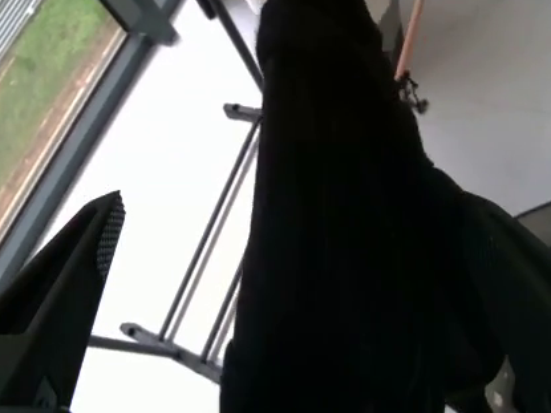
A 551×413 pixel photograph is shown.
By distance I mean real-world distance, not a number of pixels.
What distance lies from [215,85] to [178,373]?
0.873 meters

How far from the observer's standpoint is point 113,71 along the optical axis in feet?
4.820

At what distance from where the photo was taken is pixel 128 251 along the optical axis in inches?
47.93

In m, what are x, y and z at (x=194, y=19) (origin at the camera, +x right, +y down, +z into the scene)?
(-0.295, -0.679, 1.550)

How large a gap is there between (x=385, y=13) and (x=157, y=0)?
0.957 m

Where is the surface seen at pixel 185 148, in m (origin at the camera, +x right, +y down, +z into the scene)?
(-0.279, -0.179, 1.314)

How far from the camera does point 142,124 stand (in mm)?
1408

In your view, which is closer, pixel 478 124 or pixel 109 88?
pixel 478 124

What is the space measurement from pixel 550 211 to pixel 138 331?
92.3 centimetres

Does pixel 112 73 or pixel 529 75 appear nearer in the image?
pixel 529 75

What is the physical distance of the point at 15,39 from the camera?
1.212m

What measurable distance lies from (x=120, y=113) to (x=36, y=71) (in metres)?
0.284

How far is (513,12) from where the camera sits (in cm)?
116.6

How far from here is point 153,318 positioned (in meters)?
1.107

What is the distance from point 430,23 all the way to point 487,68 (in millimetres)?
230

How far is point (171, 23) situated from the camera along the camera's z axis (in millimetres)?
1581

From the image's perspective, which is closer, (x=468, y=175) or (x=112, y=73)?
(x=468, y=175)

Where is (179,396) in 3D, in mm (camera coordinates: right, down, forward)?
(-227, 451, 999)

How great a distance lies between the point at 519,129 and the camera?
1.036 metres

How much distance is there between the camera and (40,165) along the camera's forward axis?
135.3cm

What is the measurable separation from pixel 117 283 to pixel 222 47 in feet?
2.758
